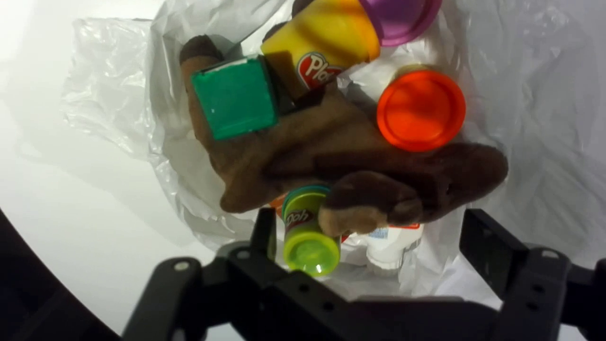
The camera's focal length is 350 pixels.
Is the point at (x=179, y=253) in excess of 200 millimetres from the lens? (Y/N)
Y
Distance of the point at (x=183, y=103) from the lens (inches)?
9.3 inches
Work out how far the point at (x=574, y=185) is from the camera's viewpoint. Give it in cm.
23.7 centimetres
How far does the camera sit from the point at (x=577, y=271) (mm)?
114 millimetres
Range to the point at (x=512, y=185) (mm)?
248 millimetres
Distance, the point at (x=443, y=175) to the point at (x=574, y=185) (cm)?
9.9 centimetres
